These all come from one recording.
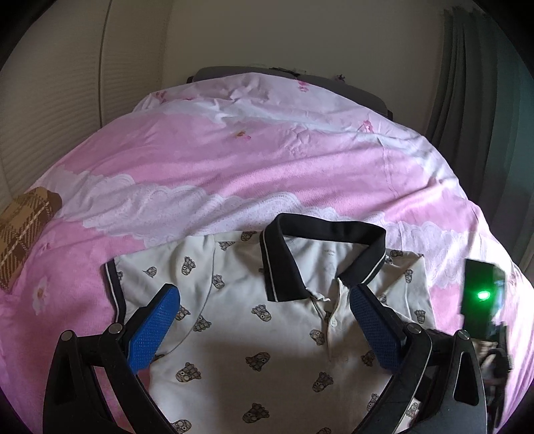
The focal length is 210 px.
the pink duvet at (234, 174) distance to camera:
33.3 cm
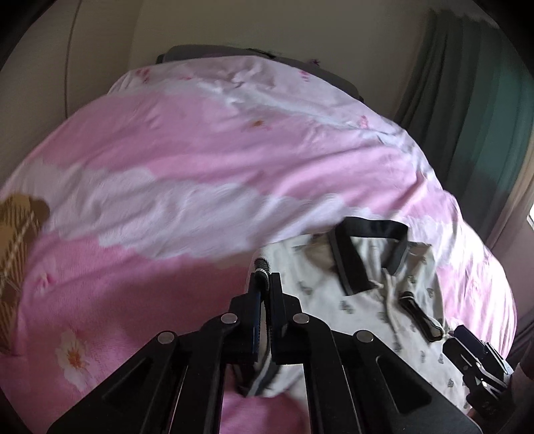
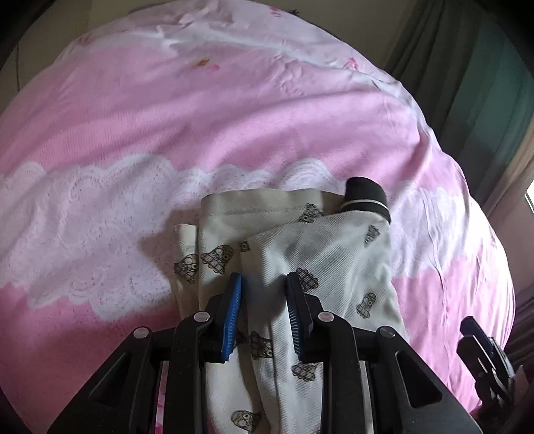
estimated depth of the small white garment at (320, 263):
11.9 cm
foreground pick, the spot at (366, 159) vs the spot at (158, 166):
the spot at (158, 166)
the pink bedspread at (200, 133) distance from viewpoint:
16.0 cm
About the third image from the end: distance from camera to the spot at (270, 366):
15.7 cm
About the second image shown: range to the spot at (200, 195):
26.3 cm
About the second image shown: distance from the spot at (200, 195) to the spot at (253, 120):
25.8 cm
